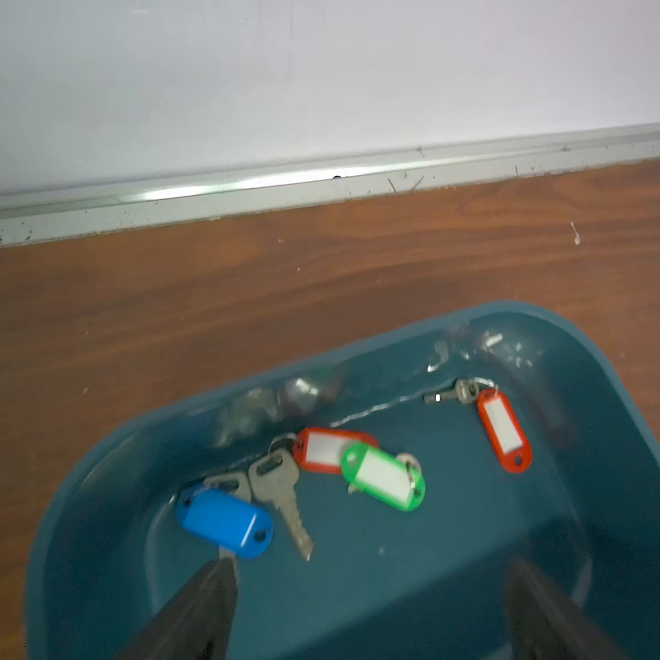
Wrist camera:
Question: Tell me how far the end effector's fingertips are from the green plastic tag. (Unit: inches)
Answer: 4 in

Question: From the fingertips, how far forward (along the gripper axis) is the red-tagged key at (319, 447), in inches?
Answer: 4 in

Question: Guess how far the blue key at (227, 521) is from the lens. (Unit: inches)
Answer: 7 in

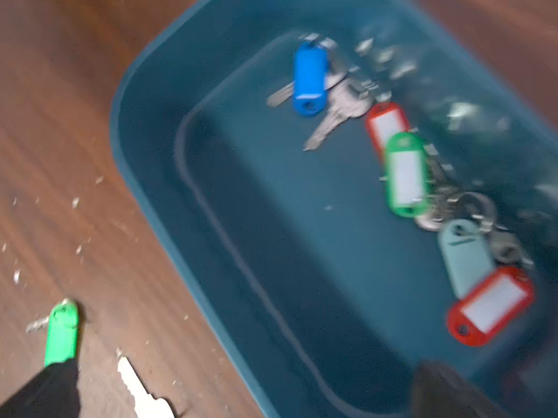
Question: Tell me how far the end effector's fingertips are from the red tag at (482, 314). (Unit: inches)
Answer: 6 in

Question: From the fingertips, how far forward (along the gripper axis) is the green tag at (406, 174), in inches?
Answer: 5 in

